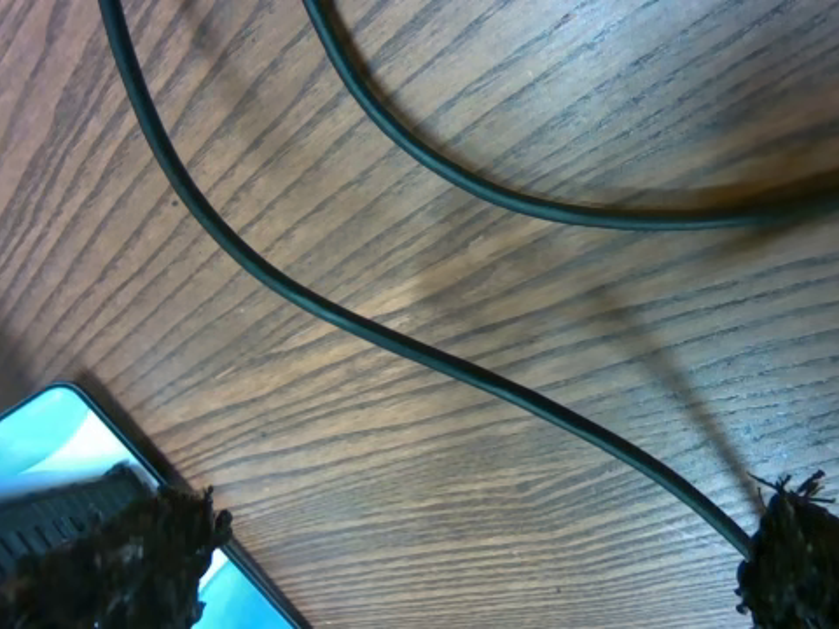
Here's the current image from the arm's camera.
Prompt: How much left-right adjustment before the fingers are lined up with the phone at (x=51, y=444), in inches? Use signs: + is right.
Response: -7.1

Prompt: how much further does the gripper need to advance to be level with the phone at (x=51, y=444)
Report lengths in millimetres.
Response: 115

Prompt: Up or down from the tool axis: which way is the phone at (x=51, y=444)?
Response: down

